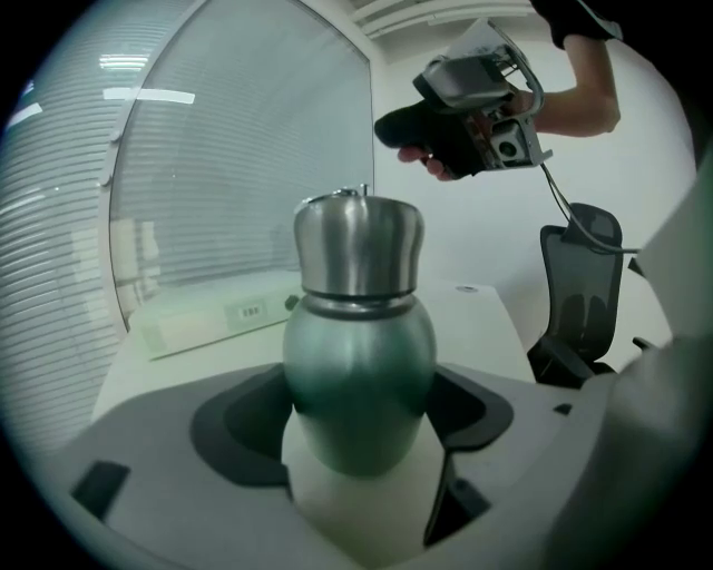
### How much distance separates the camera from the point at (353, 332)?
7.1 cm.

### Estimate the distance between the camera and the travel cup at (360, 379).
6.8 cm.

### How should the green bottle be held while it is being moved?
Upright, with a firm grip

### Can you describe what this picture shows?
A green bottle with a silver top stands between dark gripper jaws near a white table, while a person's hand holds a device in the background near a black office chair.

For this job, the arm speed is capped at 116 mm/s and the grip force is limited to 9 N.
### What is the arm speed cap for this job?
The arm speed is capped at 116 mm/s.

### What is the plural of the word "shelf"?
Shelves

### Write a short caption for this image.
A gripper reaches around a green bottle in a bright office.

